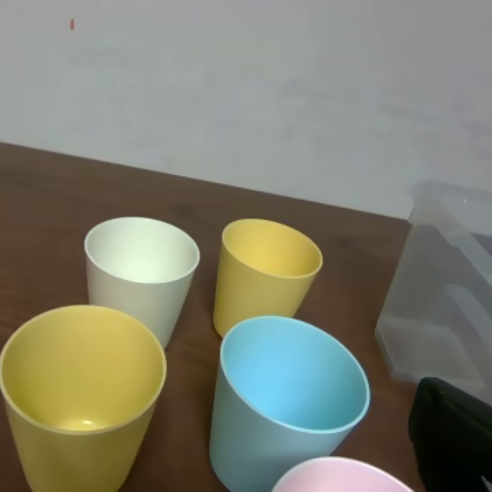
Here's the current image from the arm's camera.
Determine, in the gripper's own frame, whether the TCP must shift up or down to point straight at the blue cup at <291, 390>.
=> Down.
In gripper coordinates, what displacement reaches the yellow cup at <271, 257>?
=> 2.6 inches right, 3.7 inches down, 9.7 inches forward.
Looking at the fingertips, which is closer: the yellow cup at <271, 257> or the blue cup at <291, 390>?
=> The blue cup.
